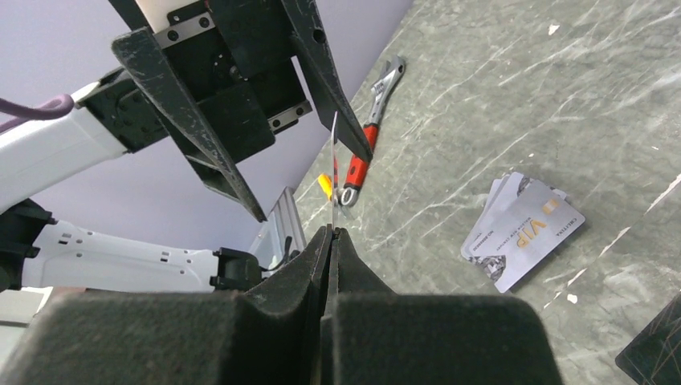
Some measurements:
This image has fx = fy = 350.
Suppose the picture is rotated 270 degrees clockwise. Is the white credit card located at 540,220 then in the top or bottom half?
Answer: top
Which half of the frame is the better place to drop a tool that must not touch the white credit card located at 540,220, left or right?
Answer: left
